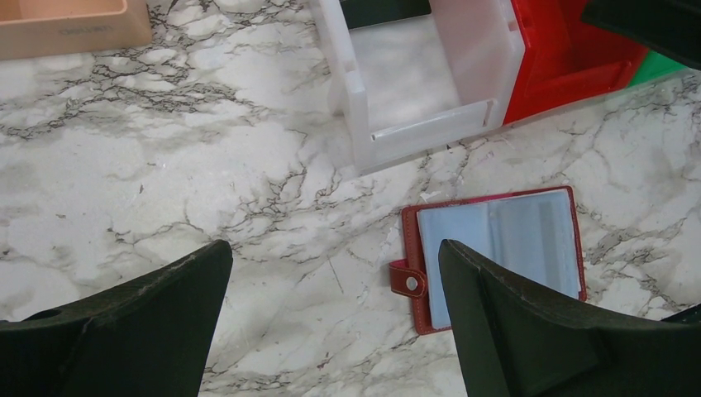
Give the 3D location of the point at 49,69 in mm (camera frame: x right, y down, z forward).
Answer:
(-217, -95, 252)

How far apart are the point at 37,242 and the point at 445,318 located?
303 millimetres

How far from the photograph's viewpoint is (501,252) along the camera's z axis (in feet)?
0.970

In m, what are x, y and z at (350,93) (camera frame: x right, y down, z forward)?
(-0.002, -0.063, 0.207)

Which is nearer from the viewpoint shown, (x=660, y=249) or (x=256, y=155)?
(x=256, y=155)

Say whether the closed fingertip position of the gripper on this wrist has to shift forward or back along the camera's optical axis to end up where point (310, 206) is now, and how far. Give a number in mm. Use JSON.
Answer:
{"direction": "forward", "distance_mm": 131}

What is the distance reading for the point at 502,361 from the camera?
0.091 m

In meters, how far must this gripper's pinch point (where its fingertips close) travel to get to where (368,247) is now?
0.140

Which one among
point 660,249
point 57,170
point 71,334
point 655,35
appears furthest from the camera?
point 660,249

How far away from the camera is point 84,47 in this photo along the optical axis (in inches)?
9.90

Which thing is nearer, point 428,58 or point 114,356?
point 114,356

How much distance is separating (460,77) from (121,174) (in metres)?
0.268

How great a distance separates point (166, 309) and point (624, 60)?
346 mm

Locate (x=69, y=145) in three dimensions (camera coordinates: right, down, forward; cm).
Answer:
(-20.3, -4.1, 25.3)

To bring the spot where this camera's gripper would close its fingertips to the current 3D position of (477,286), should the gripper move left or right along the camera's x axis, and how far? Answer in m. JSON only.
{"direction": "right", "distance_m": 0.044}

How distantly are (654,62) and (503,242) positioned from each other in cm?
18.7

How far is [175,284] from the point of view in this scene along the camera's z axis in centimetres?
10.0

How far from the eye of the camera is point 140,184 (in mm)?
260

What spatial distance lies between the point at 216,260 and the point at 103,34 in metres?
0.212

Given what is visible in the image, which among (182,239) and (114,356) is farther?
(182,239)

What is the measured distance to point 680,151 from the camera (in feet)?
1.118

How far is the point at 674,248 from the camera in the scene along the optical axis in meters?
0.336

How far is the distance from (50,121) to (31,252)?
93 mm

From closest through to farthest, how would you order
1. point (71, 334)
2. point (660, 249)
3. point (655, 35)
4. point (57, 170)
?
point (71, 334)
point (655, 35)
point (57, 170)
point (660, 249)

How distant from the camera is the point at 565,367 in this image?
2.53 inches

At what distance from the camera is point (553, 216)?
305mm

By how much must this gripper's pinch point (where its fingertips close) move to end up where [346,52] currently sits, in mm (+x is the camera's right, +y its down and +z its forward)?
(3, -105, 57)
